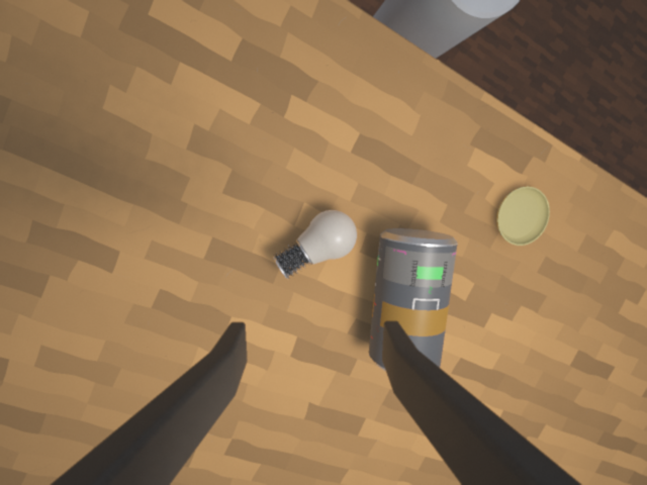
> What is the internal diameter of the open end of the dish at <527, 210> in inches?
2.3
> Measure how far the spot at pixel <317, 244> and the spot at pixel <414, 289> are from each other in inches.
3.4
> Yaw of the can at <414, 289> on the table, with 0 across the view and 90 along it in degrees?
86
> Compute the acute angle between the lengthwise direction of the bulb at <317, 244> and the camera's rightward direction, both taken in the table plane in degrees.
31
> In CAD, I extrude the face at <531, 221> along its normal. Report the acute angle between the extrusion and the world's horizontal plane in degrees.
89
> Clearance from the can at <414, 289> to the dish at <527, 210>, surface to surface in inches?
2.7
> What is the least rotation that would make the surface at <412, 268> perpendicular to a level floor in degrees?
61
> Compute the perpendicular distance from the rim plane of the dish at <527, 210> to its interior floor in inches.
0.3
